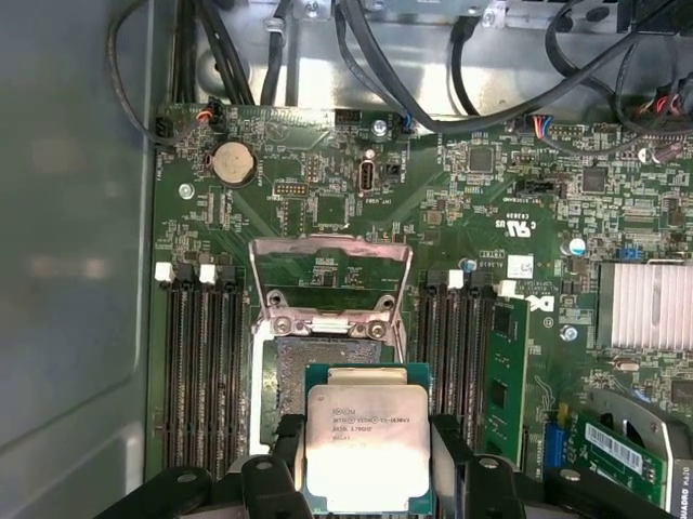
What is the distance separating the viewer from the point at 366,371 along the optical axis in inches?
6.26

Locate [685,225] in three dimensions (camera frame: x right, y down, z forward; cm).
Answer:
(17.4, -2.0, 21.6)

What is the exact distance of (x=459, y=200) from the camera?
215 mm

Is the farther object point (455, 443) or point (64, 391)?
point (64, 391)

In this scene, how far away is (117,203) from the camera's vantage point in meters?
0.18

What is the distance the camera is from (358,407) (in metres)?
0.15

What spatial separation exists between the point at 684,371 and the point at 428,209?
0.512 feet

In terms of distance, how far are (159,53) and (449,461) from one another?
22.4cm

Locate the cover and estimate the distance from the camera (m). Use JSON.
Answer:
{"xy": [330, 251], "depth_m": 0.214}

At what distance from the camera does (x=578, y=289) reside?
0.21 meters

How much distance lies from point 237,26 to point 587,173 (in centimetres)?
19.8

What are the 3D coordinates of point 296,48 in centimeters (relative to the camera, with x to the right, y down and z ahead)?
(-2.5, -11.5, 22.8)

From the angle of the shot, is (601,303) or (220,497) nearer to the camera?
(220,497)

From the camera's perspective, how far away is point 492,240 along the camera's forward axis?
0.707ft

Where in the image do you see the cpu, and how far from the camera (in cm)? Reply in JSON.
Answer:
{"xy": [369, 455], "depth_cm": 14.8}

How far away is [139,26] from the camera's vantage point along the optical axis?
193 millimetres

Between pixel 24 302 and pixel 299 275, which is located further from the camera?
pixel 299 275

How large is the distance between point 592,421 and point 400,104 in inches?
6.30

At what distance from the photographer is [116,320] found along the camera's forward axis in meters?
0.19
